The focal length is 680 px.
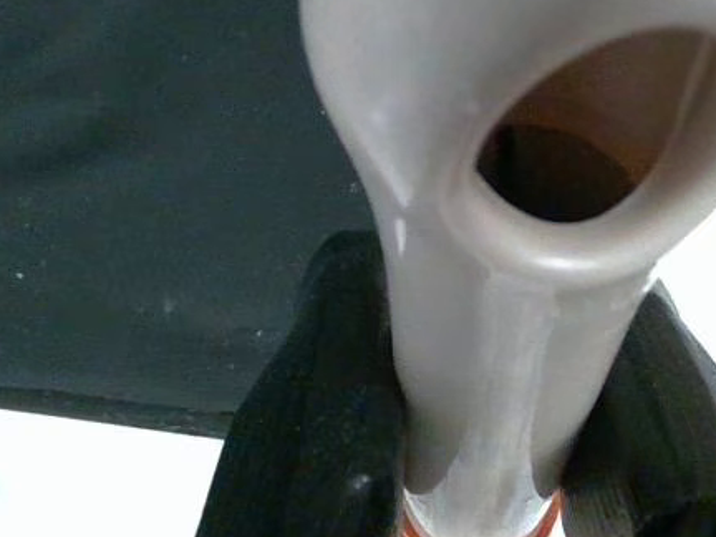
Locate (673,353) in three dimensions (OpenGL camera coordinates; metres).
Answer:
(0.032, -0.009, -0.066)

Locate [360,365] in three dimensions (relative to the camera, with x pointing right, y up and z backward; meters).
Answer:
(0.000, -0.009, -0.066)

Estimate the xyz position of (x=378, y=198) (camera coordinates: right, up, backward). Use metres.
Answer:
(0.002, 0.006, -0.056)

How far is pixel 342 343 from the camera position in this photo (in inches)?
2.68

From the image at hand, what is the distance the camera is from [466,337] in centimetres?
5.7

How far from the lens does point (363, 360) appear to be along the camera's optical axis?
6.7 cm

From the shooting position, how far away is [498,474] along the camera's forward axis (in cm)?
7.5

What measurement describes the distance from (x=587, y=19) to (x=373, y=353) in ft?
0.12

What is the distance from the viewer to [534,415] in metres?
0.06

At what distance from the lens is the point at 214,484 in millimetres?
64

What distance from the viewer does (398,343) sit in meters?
0.06

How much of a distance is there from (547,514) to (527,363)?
0.04m

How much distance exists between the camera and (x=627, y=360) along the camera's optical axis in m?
0.07

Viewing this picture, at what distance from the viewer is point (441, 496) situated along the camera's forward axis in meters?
0.08
